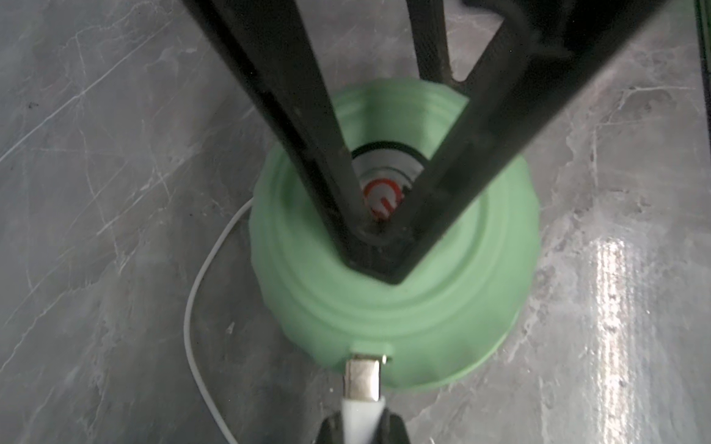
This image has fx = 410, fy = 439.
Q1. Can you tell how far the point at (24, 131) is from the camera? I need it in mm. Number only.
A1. 283

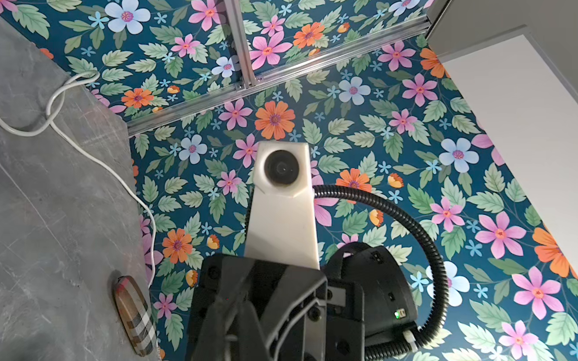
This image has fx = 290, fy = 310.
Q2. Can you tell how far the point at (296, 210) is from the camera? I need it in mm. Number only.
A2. 184

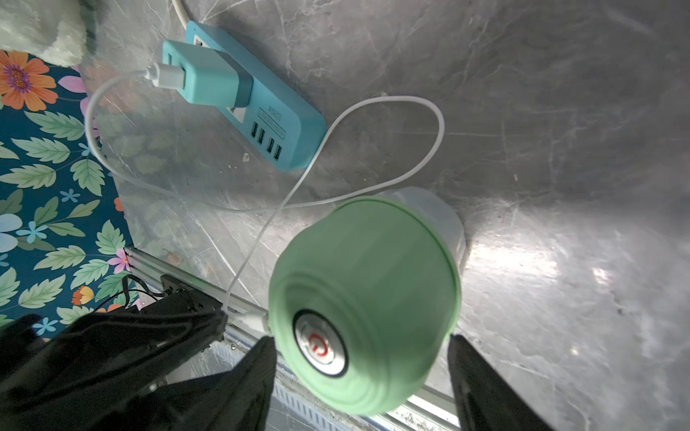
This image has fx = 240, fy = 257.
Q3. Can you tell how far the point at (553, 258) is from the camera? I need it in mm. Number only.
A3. 138

